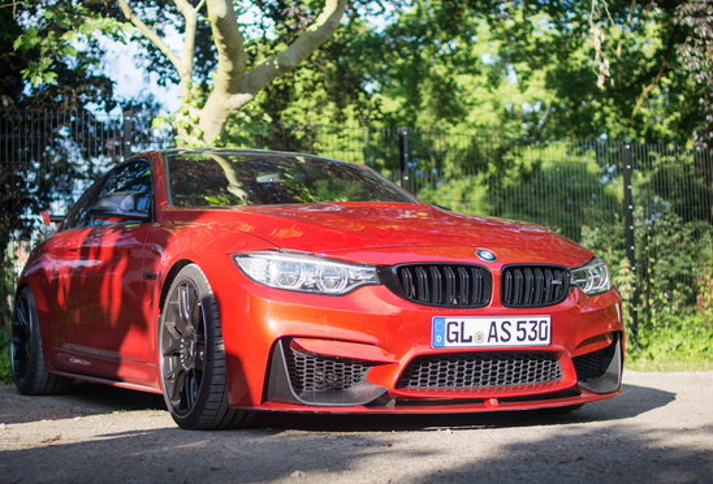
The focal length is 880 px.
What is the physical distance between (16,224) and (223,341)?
5.33 m

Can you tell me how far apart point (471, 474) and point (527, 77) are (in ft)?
82.4

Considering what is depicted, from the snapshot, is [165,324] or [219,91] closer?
[165,324]

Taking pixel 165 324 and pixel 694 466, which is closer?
pixel 694 466

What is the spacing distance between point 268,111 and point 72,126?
328 inches

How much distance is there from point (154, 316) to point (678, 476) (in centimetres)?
268

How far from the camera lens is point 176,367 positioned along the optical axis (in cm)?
431

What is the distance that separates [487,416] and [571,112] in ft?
71.3

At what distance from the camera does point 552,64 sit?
86.6 feet

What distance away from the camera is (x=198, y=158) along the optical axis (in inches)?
215

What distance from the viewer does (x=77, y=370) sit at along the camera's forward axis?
5.62 meters

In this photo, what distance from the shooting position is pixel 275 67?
414 inches

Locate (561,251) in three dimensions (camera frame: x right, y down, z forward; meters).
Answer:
(1.06, 0.05, 4.54)

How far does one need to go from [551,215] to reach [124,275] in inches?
251

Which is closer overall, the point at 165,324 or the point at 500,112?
the point at 165,324

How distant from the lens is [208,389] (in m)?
3.95

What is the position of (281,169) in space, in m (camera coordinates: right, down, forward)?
(-0.47, -0.45, 5.46)

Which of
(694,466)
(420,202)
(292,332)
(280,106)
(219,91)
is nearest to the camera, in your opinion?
(694,466)

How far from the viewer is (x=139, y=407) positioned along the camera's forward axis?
5.42m

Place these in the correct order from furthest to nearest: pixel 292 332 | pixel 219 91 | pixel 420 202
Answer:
pixel 219 91 > pixel 420 202 > pixel 292 332

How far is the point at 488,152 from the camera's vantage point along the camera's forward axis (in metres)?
10.2

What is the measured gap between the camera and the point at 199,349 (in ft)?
13.5

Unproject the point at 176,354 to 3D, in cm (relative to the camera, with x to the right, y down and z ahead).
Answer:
(-89, 56, 432)
